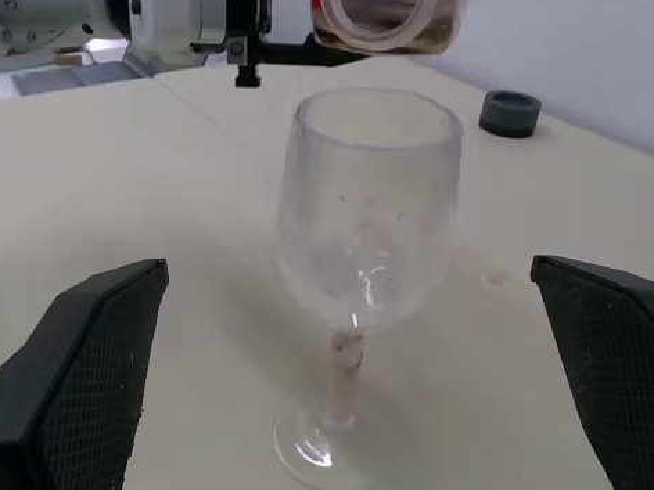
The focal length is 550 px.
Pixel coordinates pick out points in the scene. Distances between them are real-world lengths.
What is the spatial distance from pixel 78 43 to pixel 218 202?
206 mm

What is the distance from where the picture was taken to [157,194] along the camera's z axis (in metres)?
0.46

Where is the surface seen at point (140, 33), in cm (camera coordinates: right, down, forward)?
(-7.7, -8.8, 22.0)

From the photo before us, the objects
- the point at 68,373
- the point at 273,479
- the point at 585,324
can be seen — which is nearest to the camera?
the point at 68,373

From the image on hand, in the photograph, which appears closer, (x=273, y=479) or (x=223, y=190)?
(x=273, y=479)

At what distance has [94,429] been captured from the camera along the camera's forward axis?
6.8 centimetres

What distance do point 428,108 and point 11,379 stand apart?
16.3cm

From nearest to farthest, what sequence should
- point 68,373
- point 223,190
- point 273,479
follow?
point 68,373 < point 273,479 < point 223,190

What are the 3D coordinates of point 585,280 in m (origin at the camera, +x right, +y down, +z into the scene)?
(0.041, 0.006, 0.089)

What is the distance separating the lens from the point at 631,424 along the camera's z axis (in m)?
0.08

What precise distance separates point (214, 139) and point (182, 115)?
7.9 centimetres

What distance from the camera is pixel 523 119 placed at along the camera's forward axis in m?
0.60

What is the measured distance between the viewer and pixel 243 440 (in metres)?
0.27

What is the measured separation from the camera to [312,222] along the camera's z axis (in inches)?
7.55

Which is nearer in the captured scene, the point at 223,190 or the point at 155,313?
the point at 155,313

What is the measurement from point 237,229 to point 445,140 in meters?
0.26

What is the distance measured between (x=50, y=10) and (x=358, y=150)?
17.1 cm

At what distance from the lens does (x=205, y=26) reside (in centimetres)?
22.5

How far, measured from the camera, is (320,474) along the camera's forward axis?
10.17 inches

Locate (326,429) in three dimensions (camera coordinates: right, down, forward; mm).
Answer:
(0, 93, 278)

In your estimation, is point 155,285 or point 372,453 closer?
point 155,285

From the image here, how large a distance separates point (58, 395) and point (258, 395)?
239 mm

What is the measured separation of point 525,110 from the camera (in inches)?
23.39
